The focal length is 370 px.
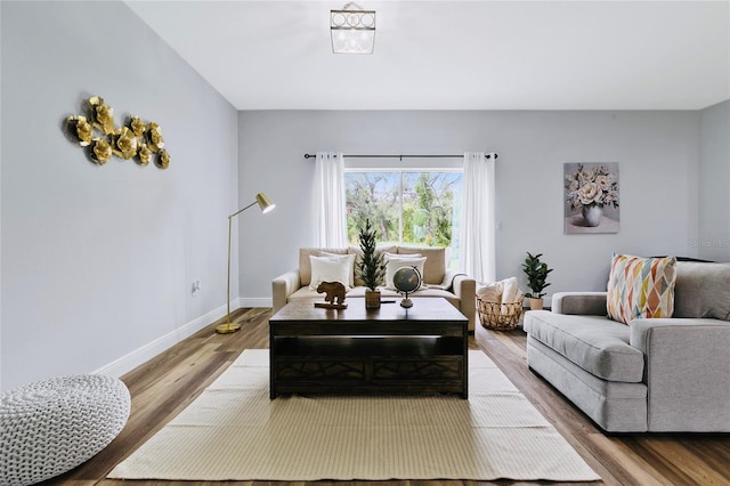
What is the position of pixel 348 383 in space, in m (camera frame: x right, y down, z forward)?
(-0.10, 0.86, 2.28)

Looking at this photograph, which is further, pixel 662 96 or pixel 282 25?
pixel 662 96

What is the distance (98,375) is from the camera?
187cm

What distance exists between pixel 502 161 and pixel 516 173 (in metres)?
0.25

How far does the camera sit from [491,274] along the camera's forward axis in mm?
4938

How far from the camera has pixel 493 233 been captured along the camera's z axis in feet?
16.3

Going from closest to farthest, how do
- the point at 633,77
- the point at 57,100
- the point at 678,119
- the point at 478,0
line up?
the point at 57,100, the point at 478,0, the point at 633,77, the point at 678,119

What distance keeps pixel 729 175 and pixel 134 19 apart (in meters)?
6.67

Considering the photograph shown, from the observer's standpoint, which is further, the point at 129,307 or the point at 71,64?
the point at 129,307

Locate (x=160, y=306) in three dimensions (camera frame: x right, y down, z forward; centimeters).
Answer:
(-178, 55, 323)

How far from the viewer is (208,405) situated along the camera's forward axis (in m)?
2.22

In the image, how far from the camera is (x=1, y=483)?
1.43 metres

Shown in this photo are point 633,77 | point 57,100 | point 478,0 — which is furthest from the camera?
point 633,77

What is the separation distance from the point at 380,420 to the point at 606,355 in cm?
119

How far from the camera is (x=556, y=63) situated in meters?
3.67

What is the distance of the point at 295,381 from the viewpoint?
90.0 inches

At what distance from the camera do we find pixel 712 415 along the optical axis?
182 cm

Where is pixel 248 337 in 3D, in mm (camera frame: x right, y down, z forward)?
(-1169, 941, 3719)

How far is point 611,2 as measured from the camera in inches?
108

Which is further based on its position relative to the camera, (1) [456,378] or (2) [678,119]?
(2) [678,119]

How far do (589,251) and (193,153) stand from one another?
5.10 m

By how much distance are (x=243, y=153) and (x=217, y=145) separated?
2.18 ft

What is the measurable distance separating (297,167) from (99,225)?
2902 millimetres
